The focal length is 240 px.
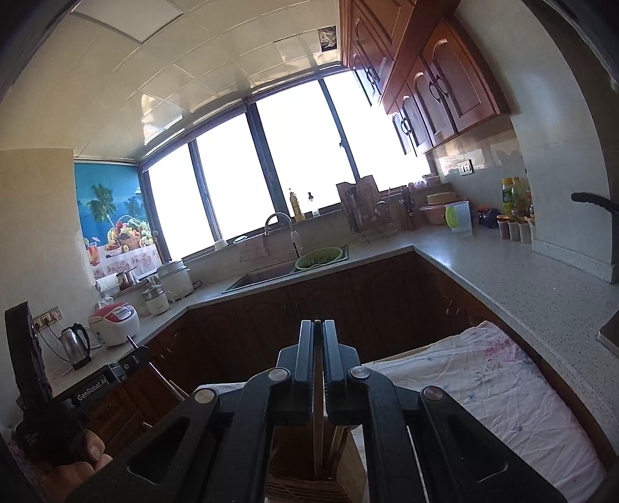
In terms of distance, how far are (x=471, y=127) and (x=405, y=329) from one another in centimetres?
107.8

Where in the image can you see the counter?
(515, 283)

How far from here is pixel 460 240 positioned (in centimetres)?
93.0

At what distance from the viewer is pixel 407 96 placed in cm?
101.6

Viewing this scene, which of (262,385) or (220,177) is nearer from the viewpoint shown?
(262,385)

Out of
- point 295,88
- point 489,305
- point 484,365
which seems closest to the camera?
point 484,365

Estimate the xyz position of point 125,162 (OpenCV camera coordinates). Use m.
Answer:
(-1.913, -1.044, 1.677)

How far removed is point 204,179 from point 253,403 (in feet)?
7.460

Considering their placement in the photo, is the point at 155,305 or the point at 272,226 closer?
the point at 155,305

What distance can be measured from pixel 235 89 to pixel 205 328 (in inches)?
74.80

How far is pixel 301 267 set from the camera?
4.641 ft

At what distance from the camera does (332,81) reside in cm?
159.1

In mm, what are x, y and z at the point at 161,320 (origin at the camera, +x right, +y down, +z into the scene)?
(-927, 336, 1206)

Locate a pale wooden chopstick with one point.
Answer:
(318, 406)

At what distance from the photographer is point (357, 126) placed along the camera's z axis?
1.677m

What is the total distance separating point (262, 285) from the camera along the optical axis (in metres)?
1.304

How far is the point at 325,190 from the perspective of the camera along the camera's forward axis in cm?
182.8

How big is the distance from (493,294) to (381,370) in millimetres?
328

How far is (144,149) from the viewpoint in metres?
1.760
